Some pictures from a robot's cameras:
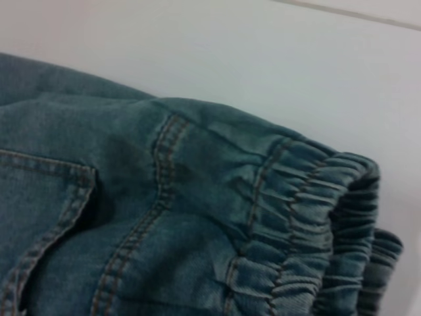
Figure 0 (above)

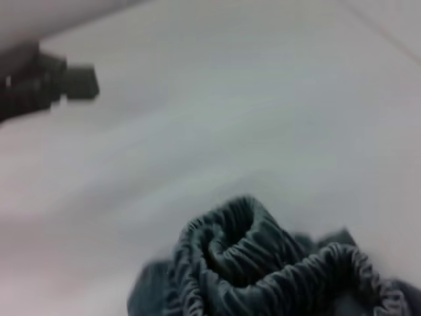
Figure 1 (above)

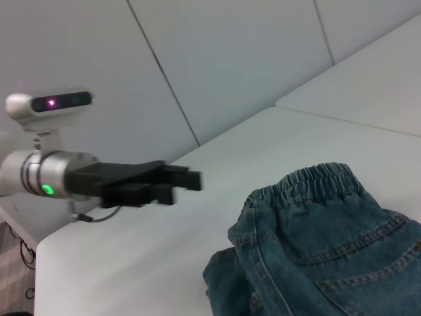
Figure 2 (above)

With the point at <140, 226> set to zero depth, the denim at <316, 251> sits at -29 cm.
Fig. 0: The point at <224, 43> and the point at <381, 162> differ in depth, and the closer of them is the point at <381, 162>.
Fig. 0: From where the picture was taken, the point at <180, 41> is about 33 cm away.
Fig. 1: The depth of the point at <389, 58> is 44 cm.
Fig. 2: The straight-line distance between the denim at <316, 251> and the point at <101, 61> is 58 cm.
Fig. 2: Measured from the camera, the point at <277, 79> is 95 cm away.
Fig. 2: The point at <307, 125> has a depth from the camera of 75 cm.
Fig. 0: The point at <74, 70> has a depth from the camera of 31 cm.
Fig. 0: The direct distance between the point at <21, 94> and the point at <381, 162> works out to 27 cm.
